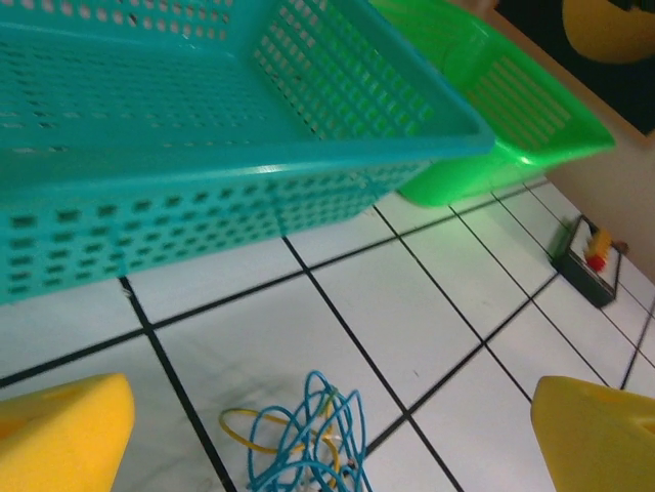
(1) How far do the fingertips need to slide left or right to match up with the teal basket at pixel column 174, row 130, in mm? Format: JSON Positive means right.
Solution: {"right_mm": -103}
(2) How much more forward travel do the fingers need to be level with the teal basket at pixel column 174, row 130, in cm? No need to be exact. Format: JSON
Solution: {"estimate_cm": 21}
